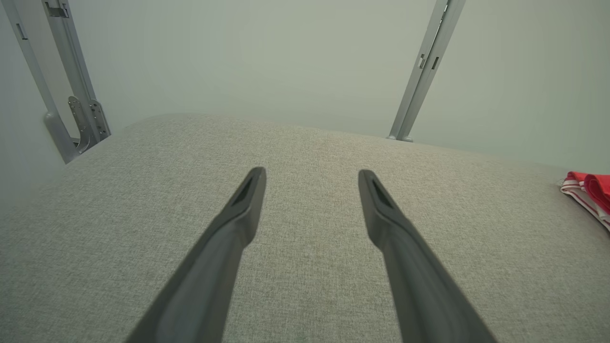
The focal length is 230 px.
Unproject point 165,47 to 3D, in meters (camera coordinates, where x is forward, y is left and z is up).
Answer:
(0.578, 0.343, 0.305)

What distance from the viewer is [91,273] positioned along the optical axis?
0.176 m

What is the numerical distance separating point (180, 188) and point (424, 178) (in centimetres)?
31.3

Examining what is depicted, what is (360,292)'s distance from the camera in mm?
192

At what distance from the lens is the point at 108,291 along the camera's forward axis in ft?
0.551

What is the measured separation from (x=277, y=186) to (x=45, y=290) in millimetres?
207

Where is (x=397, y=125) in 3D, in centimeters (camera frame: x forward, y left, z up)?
(73.8, -29.6, 13.5)

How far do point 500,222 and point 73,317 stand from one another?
41.5cm

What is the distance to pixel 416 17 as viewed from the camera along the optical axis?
1.855 ft

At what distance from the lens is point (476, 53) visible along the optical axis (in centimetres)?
61.3

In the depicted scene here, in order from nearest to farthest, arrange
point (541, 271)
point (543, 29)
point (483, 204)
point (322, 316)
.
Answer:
1. point (322, 316)
2. point (541, 271)
3. point (483, 204)
4. point (543, 29)

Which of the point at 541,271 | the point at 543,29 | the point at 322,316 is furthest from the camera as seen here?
the point at 543,29

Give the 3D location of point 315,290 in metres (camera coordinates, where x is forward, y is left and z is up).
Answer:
(0.188, -0.010, -0.097)

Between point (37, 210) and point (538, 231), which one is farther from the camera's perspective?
point (538, 231)

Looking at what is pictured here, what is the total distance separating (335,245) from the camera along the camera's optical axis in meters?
0.222

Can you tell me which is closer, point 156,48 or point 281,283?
point 281,283

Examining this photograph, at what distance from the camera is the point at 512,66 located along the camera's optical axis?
62.6cm

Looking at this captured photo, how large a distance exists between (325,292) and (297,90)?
1.877ft

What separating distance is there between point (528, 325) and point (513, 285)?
3.6cm

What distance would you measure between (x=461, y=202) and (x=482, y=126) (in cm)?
59.5

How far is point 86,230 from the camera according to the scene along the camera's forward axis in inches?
8.01

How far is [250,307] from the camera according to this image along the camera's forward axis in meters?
0.173

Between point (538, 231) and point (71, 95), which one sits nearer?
point (538, 231)
